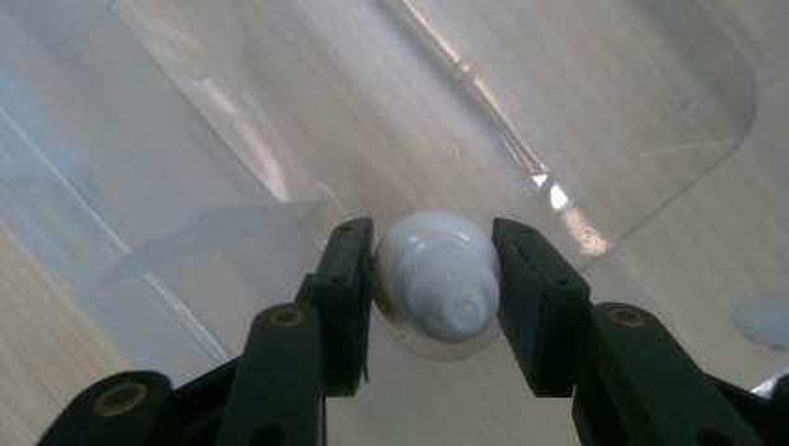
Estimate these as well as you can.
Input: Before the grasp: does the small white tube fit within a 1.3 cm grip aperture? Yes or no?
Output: no
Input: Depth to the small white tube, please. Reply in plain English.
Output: Roughly 7.8 cm.
